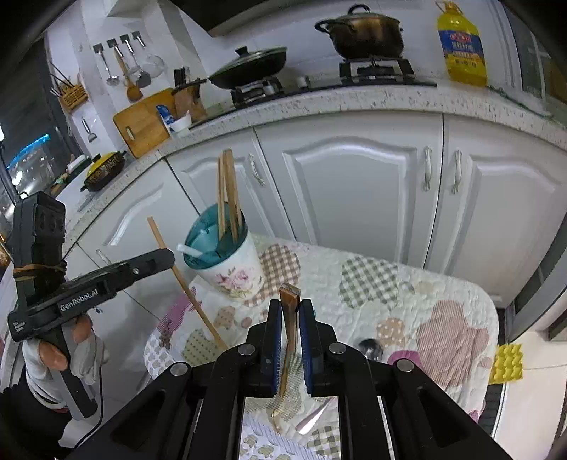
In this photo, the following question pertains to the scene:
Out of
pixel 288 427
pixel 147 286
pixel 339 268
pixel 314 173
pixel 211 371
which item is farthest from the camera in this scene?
pixel 147 286

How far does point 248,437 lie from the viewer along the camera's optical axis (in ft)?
0.70

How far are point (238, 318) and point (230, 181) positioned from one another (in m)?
0.23

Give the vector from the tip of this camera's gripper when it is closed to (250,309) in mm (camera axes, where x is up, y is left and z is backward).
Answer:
(-65, 62, -240)

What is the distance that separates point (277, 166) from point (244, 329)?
16.54 inches

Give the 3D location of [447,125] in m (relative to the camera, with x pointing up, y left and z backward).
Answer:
(0.244, -0.312, -0.282)

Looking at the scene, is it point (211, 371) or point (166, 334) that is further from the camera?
point (166, 334)

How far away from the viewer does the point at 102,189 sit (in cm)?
69.1

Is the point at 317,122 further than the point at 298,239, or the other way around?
the point at 298,239

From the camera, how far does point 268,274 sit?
16.40 inches

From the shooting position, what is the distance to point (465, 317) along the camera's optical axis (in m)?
0.23

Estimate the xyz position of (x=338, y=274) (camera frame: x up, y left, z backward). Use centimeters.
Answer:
(-3.9, -9.0, -36.4)

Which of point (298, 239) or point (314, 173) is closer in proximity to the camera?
point (314, 173)

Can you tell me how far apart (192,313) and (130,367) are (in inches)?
25.02

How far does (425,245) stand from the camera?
1.738 feet

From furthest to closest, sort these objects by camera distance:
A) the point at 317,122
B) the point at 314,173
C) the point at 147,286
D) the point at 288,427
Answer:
the point at 147,286 → the point at 314,173 → the point at 317,122 → the point at 288,427

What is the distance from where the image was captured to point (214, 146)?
57.9 cm

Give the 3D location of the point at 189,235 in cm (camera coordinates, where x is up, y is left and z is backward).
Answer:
(2.8, 17.1, -36.0)

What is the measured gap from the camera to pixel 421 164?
37.8cm

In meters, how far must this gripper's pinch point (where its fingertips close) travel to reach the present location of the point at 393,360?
0.21

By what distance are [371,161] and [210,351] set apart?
0.50 m

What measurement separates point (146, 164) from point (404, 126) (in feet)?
2.61

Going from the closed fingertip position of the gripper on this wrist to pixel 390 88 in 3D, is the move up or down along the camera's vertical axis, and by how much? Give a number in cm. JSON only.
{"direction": "up", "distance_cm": 32.8}

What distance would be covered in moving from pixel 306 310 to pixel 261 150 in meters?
0.53

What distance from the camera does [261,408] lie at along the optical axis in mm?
244

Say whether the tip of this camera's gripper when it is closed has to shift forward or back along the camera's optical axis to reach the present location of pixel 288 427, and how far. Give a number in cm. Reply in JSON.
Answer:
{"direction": "forward", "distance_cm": 8.6}

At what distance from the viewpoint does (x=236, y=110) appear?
52.0cm
